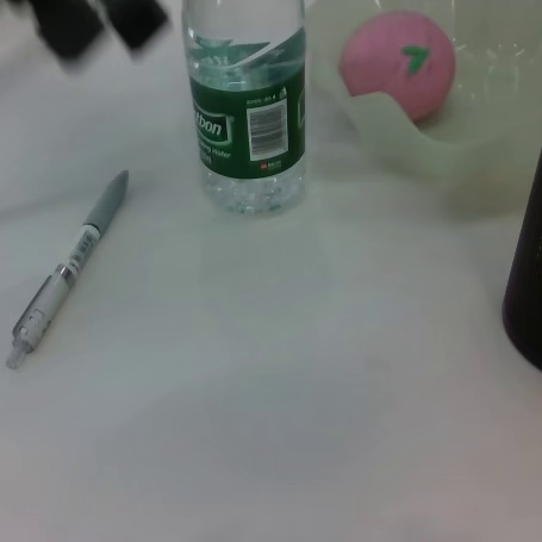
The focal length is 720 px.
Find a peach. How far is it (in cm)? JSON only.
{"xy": [397, 63], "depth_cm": 41.5}
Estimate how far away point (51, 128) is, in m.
0.499
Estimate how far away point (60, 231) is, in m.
0.417
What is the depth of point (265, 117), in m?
0.359
